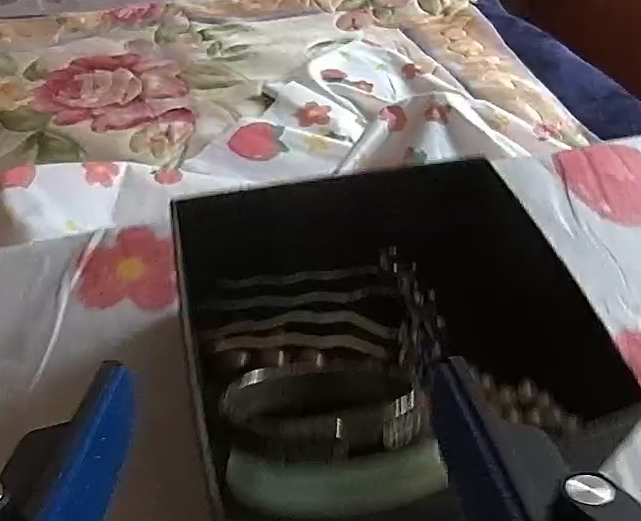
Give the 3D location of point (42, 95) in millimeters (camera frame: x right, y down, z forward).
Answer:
(-449, -263, 898)

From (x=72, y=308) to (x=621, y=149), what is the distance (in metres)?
0.326

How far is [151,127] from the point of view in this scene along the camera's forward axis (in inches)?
32.94

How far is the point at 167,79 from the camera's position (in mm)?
947

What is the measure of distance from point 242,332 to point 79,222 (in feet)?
1.438

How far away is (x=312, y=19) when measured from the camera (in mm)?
1123

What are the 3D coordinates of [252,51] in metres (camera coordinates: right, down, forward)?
(-0.116, -0.361, 1.018)

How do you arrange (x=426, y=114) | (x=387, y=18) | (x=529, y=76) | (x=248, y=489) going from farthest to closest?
(x=387, y=18) → (x=529, y=76) → (x=426, y=114) → (x=248, y=489)

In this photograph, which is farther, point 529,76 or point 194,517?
point 529,76

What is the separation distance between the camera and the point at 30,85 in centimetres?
91.9

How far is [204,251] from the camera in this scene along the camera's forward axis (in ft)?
0.752

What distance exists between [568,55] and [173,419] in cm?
107.4

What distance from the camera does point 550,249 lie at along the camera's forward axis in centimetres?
20.3

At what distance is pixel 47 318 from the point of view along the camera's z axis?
0.814 feet

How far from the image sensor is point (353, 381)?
201 millimetres

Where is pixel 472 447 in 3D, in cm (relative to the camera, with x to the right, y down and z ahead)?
(2.5, 3.1, 9.5)

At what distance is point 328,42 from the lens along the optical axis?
1053 millimetres

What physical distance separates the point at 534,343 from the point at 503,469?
5.47 inches

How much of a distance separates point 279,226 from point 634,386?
139 mm

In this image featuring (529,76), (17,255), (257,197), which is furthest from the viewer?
(529,76)

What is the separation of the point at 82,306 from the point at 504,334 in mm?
177

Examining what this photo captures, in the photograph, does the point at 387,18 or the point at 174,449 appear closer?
the point at 174,449
